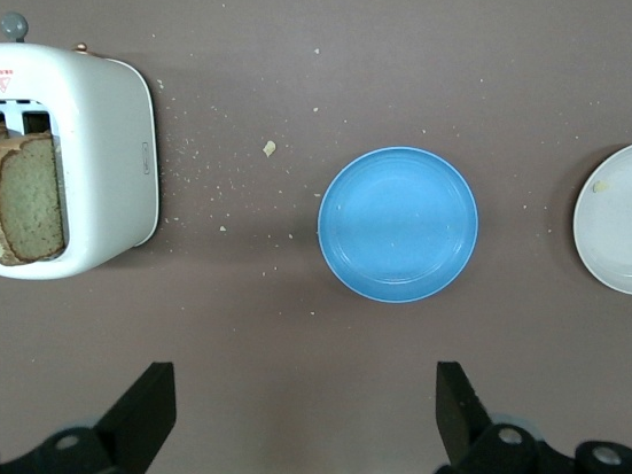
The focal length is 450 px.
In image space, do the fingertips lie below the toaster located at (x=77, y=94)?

Yes.

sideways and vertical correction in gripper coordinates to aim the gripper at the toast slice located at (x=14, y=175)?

To line the gripper up with the toast slice located at (x=14, y=175) in its own frame, it should move 9.9 inches left and 2.7 inches up.

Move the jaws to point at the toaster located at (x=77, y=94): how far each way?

Move 8.9 inches left and 5.5 inches up.

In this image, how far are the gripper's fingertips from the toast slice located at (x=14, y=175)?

Close to 12.9 inches.

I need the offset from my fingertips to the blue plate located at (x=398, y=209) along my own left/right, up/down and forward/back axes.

Head 3.6 inches right, 0.8 inches up and 16.0 inches forward.

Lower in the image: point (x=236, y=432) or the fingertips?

Point (x=236, y=432) is lower in the image.

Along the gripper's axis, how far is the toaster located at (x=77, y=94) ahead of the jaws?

Around 9.9 inches forward.

